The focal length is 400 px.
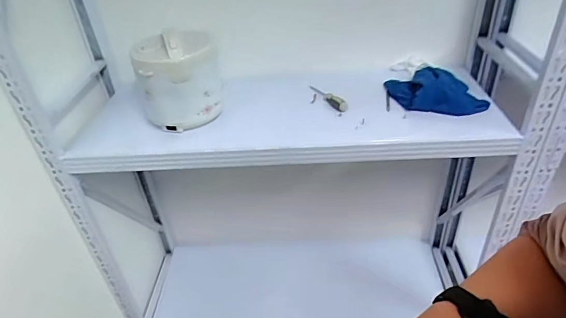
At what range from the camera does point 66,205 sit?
1102 mm

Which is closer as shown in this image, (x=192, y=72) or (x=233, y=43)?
(x=192, y=72)

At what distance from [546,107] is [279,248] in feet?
4.146

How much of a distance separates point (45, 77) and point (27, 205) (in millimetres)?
445

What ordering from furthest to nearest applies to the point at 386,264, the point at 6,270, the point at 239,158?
the point at 386,264 → the point at 6,270 → the point at 239,158

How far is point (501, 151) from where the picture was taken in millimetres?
940

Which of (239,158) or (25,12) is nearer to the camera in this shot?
(239,158)

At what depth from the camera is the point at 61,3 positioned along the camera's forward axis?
115.4 centimetres

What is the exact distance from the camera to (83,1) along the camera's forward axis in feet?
3.972

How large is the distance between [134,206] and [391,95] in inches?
41.22

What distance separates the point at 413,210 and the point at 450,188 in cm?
18.5

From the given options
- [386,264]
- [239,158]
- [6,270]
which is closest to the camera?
[239,158]

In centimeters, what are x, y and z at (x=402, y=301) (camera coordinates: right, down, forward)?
(52.9, 63.2, 175.2)

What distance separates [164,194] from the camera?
1.705m

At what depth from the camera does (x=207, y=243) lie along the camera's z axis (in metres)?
2.027

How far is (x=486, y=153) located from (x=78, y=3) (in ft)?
4.012

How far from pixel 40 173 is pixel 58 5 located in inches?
19.75

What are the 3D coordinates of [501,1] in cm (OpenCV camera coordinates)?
(59.6, -42.9, 107.9)

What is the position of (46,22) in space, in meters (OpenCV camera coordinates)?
(-0.691, -0.400, 1.155)

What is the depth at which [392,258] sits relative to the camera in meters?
1.692

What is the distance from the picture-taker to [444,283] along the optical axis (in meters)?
1.779

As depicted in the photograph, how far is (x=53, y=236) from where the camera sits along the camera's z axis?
114.2 cm

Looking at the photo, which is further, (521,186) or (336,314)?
(336,314)
